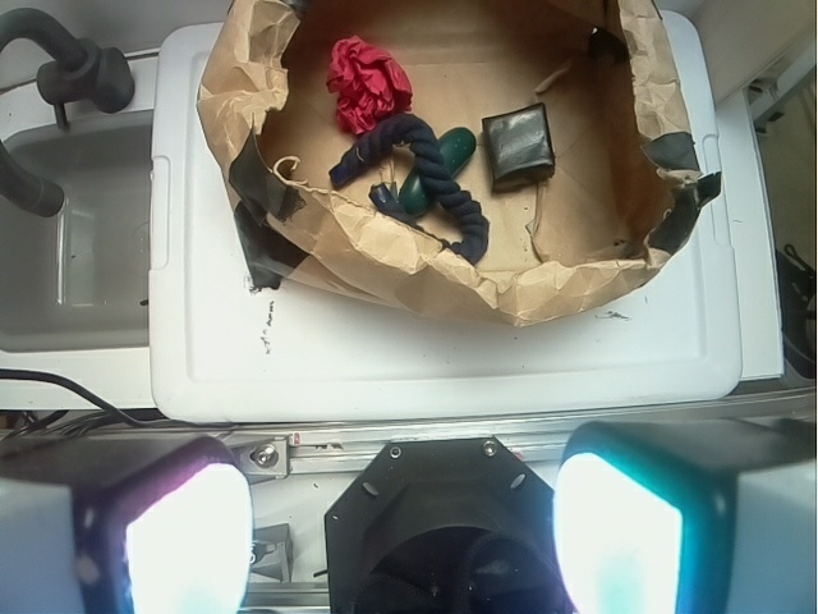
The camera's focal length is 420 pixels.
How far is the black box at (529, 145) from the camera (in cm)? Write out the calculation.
True span ≈ 4.2 cm
Edge pixels: (487, 153), (552, 142)
Span in the image = √((552 − 487)² + (153 − 142)²) = 66 px
Depth = focal length × true span / span in the image = 420 × 4.2 / 66 = 26.7 cm
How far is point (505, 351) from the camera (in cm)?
28.5
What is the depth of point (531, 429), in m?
0.284
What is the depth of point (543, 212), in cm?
28.8
